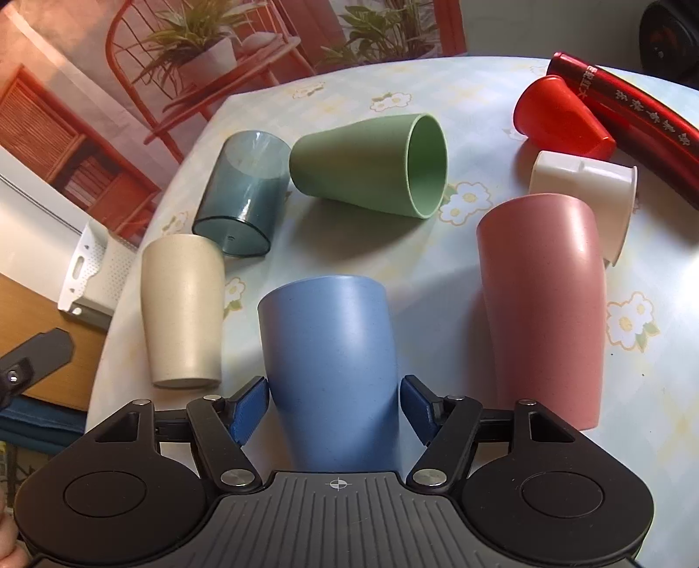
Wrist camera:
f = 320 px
From the camera, how far is pixel x=288, y=295? Roughly is fine.
Answer: 12 centimetres
Which one is deeper in the image, pixel x=527, y=286 or pixel x=91, y=304?
Answer: pixel x=91, y=304
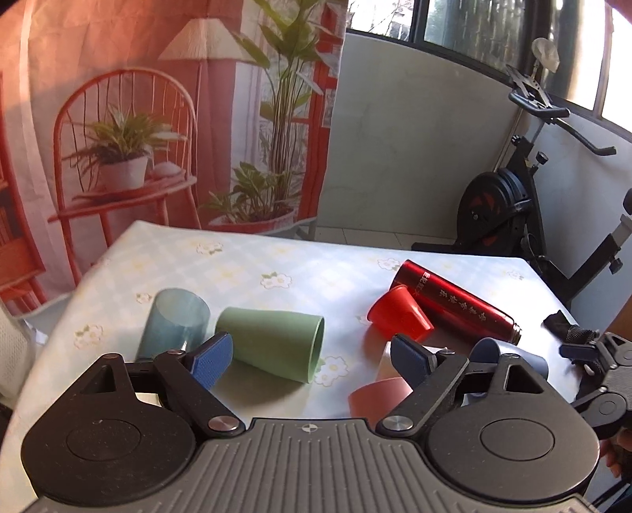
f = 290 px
From the camera, how far is pixel x=275, y=208? Roughly is fine.
Answer: 105 centimetres
Which one is deeper in the image, pixel x=327, y=214 or pixel x=168, y=274?
Answer: pixel x=327, y=214
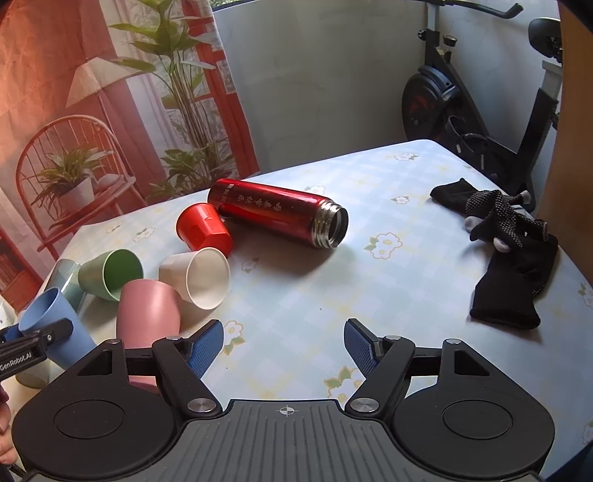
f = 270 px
From the camera, how far is pixel x=320, y=77? Roughly is fine.
Answer: 112 centimetres
Which one is deeper in the image, pixel x=494, y=230 or pixel x=359, y=27?
Answer: pixel x=359, y=27
